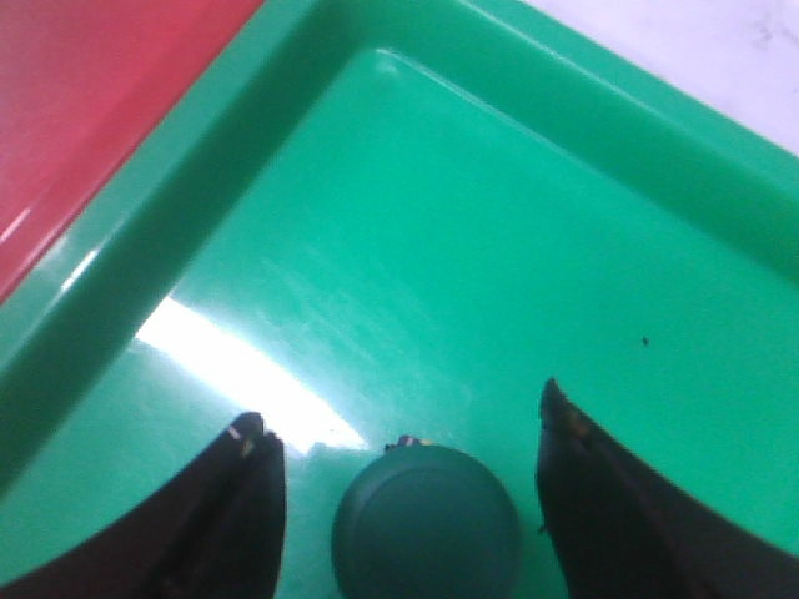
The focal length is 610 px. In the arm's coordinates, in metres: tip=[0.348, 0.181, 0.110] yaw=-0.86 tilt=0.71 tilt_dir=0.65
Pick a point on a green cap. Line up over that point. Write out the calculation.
Green cap: pixel (425, 525)
Where the gripper would land: (408, 458)
Offset right in the picture ≈ 0.003 m
Offset up in the picture ≈ -0.012 m
Picture right, in the arm's axes = (cos(yaw), sin(yaw)) = (cos(-0.86), sin(-0.86)) = (0.652, -0.758)
Picture up, in the arm's axes = (-sin(yaw), cos(yaw)) = (0.758, 0.652)
Move = offset right * picture right + offset up * picture up = 0.003 * (0.652, -0.758) + (-0.012) * (0.758, 0.652) = (-0.007, -0.010) m
Target = tip + move = (0.348, 0.181) + (-0.007, -0.010) = (0.341, 0.171) m
Length of the move = sqrt((-0.007)^2 + (-0.010)^2) = 0.012 m
Already lined up (within 0.02 m)? 0.012 < 0.02, so yes
